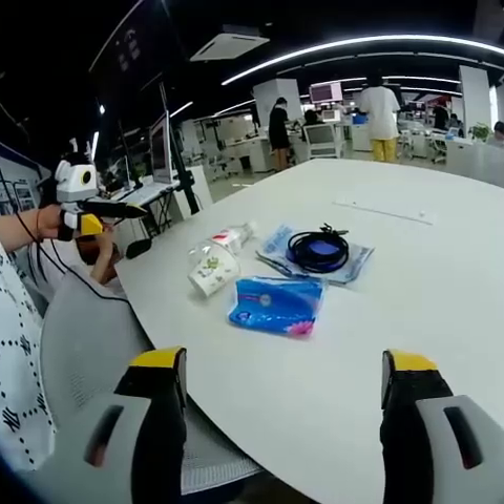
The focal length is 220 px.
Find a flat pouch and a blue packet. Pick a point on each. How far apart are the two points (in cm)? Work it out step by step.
Flat pouch: at (350, 265), depth ≈ 37.3 cm
Blue packet: at (276, 305), depth ≈ 32.3 cm
Gap across the image ≈ 13.9 cm
Depth gap = 37.3 - 32.3 = 5.0 cm
Straight-line distance = √(gap across the image² + depth gap²) = √(13.9² + 5.0²) = 14.8 cm
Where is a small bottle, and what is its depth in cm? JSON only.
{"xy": [234, 238], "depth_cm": 46.4}
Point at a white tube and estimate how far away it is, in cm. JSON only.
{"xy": [213, 268], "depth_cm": 36.8}
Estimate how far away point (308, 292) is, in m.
0.309
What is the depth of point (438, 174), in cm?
75.2
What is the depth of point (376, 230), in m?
0.467
